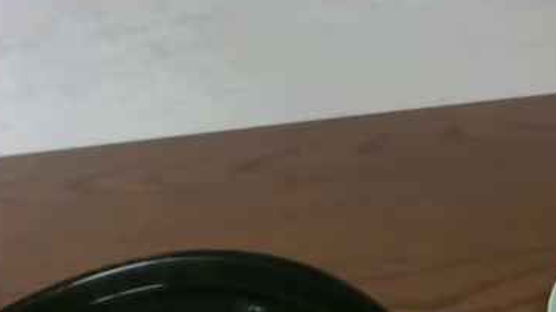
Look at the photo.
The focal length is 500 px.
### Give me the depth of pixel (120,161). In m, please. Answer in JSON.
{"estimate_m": 0.612}

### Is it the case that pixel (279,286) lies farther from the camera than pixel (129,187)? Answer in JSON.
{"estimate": false}

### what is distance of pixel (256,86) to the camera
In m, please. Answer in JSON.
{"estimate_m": 0.614}

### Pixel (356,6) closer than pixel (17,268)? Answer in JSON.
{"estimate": false}

